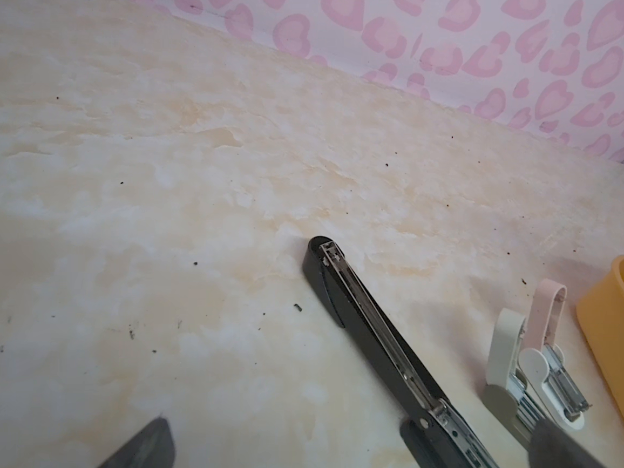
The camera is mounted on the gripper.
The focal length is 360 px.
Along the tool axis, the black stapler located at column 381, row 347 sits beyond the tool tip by 12.8 centimeters.
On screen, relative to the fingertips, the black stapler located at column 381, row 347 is higher.
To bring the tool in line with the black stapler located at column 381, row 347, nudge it right.
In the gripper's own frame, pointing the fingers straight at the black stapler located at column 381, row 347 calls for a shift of 2.6 centimeters to the right and 9.0 centimeters down.
